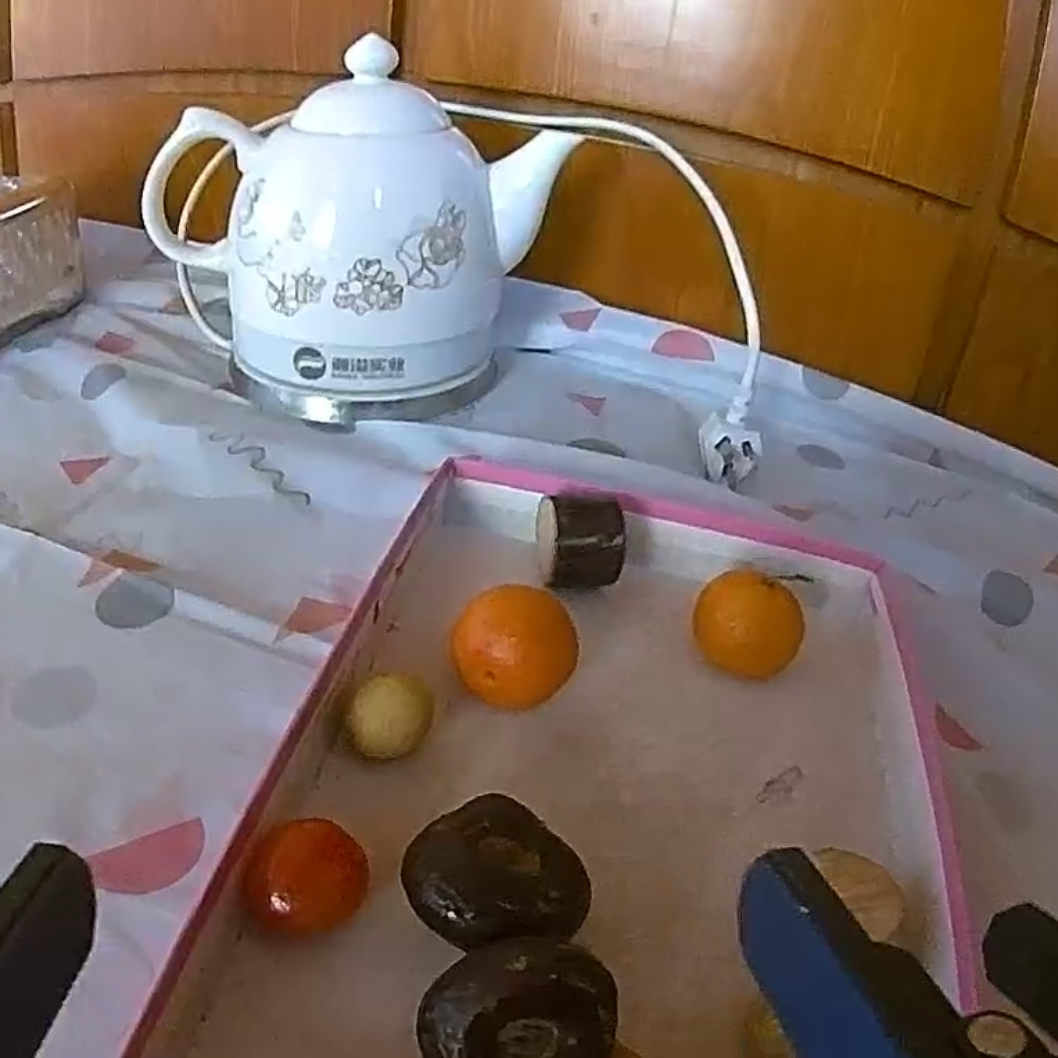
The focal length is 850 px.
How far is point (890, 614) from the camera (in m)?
0.285
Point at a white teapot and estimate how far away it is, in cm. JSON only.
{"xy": [370, 246], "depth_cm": 37.7}
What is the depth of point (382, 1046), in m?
0.182
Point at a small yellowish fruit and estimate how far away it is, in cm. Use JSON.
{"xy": [394, 709], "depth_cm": 24.1}
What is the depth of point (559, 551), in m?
0.307
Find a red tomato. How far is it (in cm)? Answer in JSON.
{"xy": [309, 865], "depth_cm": 19.5}
